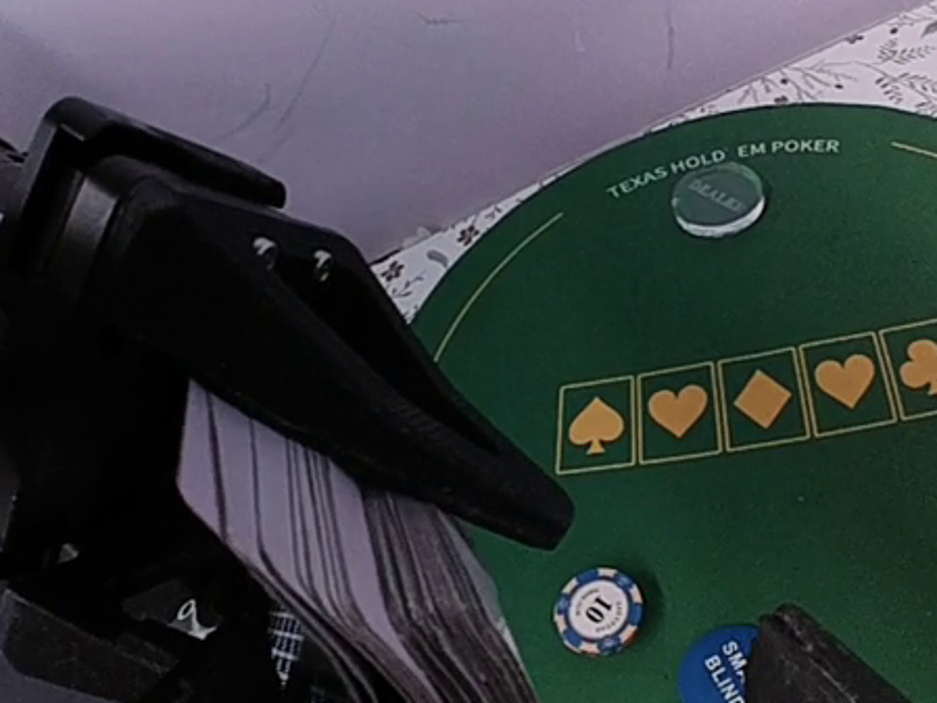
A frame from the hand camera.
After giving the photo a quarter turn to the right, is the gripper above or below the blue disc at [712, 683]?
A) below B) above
B) above
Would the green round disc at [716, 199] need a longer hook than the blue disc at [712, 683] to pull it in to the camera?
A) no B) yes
B) yes
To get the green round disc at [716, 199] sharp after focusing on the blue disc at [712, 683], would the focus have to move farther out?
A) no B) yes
B) yes
